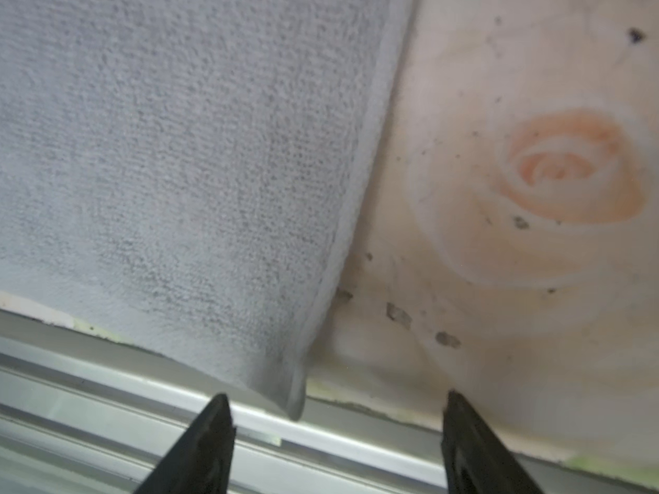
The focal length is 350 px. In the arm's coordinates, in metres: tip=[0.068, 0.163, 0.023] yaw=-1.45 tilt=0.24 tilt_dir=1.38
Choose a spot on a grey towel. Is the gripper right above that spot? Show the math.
Grey towel: at (122, 55)
Spot straight below the gripper: (345, 365)
Offset right in the image: about -0.057 m
Offset up in the image: about 0.083 m
Image right, in the arm's axes = (cos(yaw), sin(yaw)) = (cos(-1.45), sin(-1.45)) = (0.121, -0.993)
Image up, in the arm's axes = (-sin(yaw), cos(yaw)) = (0.993, 0.121)
Move = offset right * image right + offset up * image up = -0.057 * (0.121, -0.993) + 0.083 * (0.993, 0.121) = (0.076, 0.067) m
Goal = tip + move = (0.068, 0.163) + (0.076, 0.067) = (0.144, 0.230) m
Distance to move = sqrt(0.076^2 + 0.067^2) = 0.101 m
Lined up (within 0.02 m)? 0.101 >= 0.02, so no
